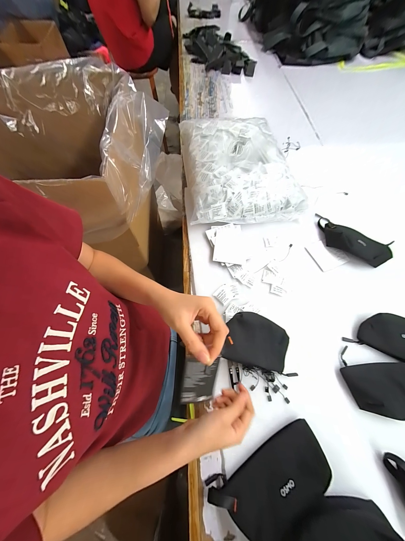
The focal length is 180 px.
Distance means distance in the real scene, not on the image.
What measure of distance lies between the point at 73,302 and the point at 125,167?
1.106ft

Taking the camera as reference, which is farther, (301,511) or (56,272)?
(301,511)

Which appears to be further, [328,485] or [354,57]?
[354,57]

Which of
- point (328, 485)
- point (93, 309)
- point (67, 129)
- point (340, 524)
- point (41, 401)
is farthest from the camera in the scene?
point (67, 129)

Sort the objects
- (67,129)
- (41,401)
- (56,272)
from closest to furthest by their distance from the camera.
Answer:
1. (41,401)
2. (56,272)
3. (67,129)

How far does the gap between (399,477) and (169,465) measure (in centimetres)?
43.1

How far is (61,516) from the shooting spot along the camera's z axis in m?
0.220

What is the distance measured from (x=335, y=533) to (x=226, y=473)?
0.525ft

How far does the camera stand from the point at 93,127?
2.010 feet

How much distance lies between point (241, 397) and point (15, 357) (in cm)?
29.7

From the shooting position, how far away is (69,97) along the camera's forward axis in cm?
55.6

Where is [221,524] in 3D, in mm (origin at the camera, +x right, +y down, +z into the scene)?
(33, 432, 305)

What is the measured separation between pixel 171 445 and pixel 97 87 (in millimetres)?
966

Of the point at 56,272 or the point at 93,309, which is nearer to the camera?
the point at 56,272

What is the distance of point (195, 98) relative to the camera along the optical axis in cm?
90.5

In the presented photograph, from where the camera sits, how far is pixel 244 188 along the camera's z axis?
51.7 centimetres

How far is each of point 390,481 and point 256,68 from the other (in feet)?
6.450

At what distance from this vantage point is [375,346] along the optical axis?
16.70 inches

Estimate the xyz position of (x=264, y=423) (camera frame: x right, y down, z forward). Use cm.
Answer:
(12.4, 30.5, 35.9)

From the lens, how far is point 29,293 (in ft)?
0.571

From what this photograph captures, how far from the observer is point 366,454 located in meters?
0.352

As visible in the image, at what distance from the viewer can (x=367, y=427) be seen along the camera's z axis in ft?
1.210

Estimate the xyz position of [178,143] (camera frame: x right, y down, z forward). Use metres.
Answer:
(-0.257, -1.353, 1.923)
